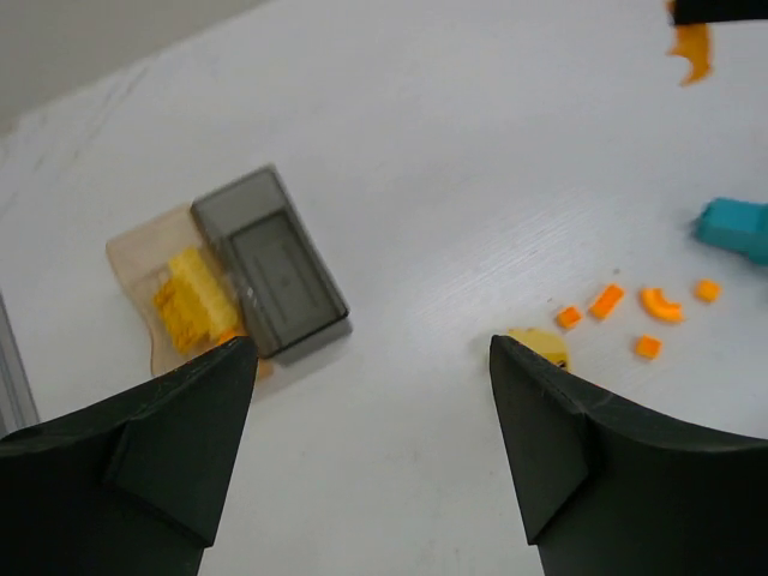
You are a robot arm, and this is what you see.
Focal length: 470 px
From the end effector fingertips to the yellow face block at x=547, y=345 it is 28.0cm.
